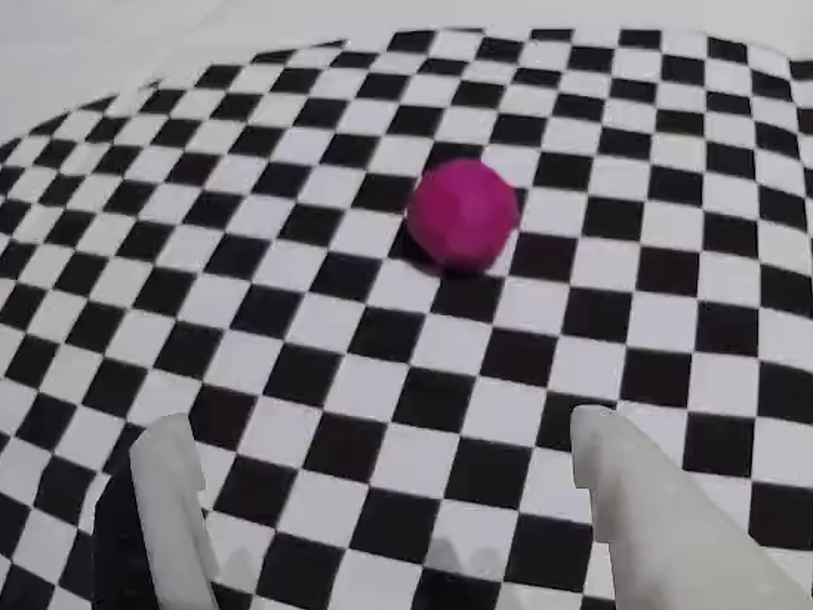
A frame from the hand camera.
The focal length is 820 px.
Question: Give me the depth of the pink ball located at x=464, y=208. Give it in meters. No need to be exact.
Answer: About 0.24 m.

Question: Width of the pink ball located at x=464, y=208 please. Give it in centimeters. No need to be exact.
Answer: Around 3 cm, I'd say.

